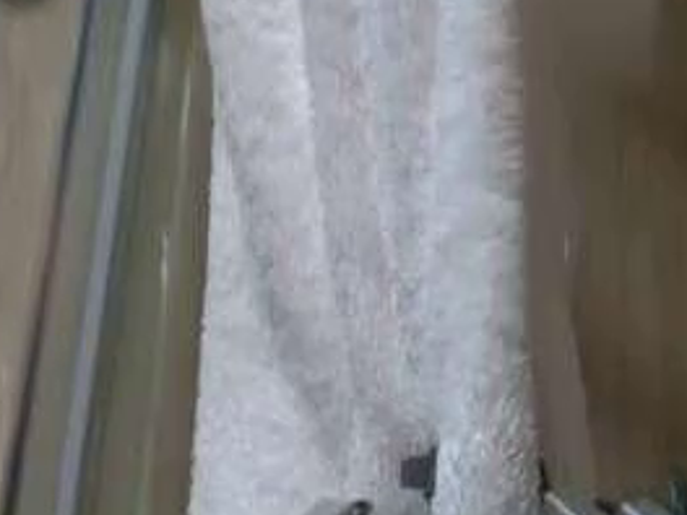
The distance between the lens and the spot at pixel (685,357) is 43.8 inches.
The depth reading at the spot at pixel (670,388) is 43.3 inches.
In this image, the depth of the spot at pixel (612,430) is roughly 41.5 inches.
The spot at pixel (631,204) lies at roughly 44.8 inches from the camera.
